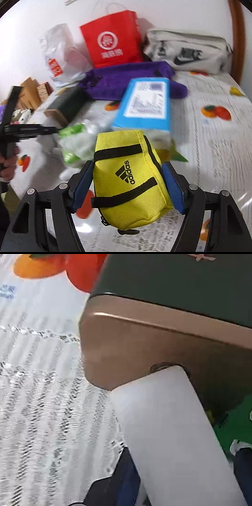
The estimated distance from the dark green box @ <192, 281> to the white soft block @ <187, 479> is 3 in.
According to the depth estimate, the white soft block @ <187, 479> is 4 in from the camera.
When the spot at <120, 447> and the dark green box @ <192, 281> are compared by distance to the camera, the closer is the dark green box @ <192, 281>.
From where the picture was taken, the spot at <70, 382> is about 6 in away.
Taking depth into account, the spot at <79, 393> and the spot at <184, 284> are 3 in apart.
